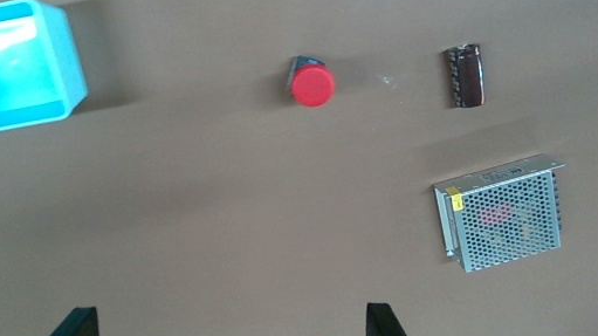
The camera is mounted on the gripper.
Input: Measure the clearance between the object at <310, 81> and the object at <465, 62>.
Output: 5.2 inches
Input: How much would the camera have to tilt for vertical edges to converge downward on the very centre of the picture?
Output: 20 degrees
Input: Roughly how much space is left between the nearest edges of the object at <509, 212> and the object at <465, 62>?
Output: 3.0 inches
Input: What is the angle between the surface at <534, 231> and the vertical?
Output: 89 degrees
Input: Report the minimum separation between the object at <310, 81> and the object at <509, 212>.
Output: 7.0 inches
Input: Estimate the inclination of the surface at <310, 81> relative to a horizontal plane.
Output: 4 degrees
